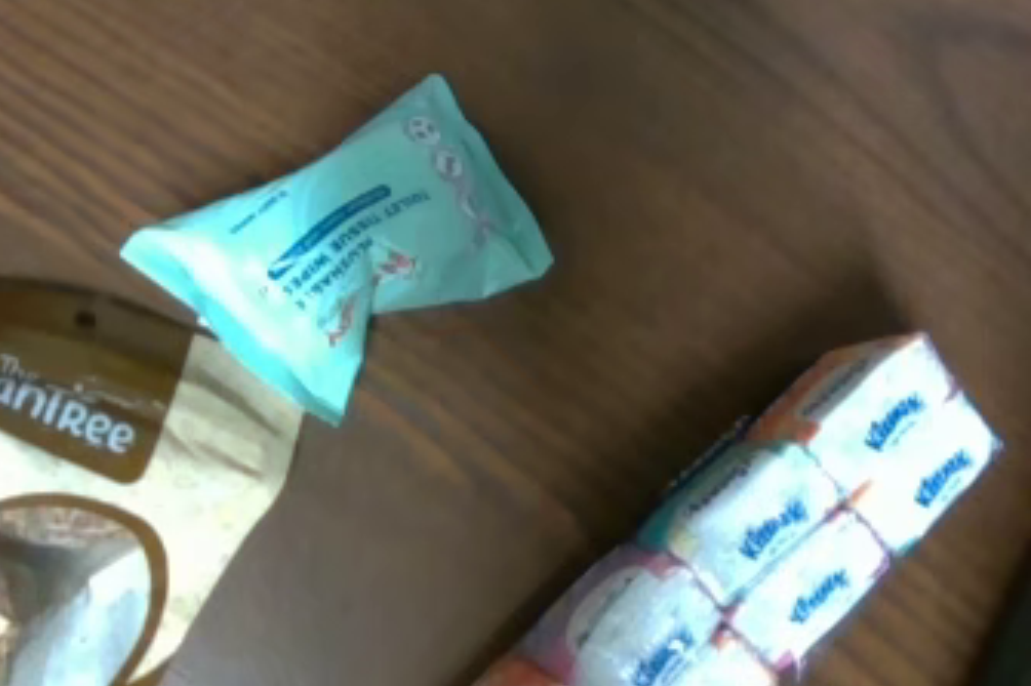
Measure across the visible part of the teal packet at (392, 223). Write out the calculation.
Physical size ≈ 11.5 cm
Edge pixels: (219, 339), (490, 158)
Size in pixels = √((490 − 219)² + (339 − 158)²) = 326 px
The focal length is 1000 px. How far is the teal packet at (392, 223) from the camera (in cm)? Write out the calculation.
Distance from the camera = focal length × physical size / size in pixels = 1000 × 11.5 / 326 = 35.3 cm
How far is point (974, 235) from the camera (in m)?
0.408
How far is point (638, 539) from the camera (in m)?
0.332
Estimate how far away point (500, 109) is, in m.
0.378
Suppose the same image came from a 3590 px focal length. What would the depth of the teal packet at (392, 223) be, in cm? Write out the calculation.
Distance from the camera = focal length × physical size / size in pixels = 3590 × 11.5 / 326 = 126.6 cm
